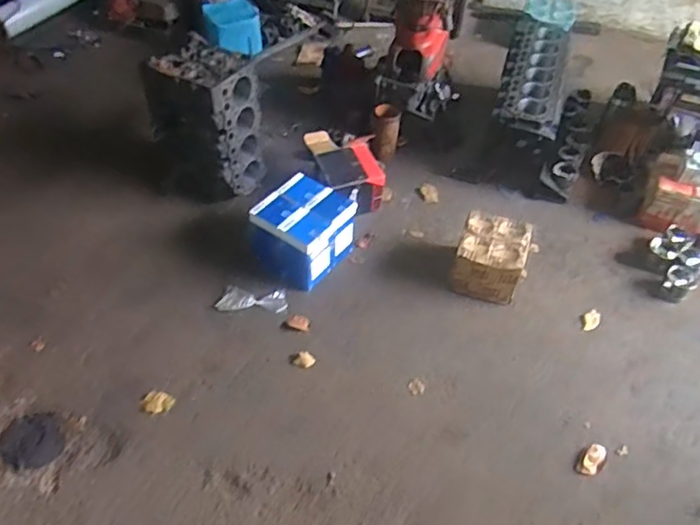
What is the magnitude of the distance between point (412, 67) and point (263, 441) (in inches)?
56.61

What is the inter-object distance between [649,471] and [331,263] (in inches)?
42.44

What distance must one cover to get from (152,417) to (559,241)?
1.47 m

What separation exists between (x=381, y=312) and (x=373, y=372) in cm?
22.4

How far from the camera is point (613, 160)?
2.21 m

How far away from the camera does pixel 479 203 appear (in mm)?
2124

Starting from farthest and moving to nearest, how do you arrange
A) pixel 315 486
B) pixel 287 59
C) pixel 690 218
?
pixel 287 59, pixel 690 218, pixel 315 486

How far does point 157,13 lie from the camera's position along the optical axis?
8.615 ft

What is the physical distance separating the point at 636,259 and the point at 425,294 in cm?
73.2

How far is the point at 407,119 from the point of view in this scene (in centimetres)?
219.3

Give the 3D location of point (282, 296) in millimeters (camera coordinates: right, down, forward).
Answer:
(-219, 112, 1784)

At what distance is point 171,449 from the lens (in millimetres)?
1460

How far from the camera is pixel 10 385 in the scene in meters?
1.55

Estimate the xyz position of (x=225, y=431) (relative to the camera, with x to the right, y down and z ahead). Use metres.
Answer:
(-0.343, 0.465, 1.492)

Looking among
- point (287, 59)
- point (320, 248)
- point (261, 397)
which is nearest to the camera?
point (261, 397)

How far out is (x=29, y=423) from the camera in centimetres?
150.4

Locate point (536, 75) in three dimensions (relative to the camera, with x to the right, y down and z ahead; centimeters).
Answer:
(67.3, -67.2, 210.8)

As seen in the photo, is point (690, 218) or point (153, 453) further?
point (690, 218)

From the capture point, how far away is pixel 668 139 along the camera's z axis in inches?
84.74

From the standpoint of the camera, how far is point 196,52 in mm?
1815

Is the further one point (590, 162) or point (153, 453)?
point (590, 162)

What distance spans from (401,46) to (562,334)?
1.17 m
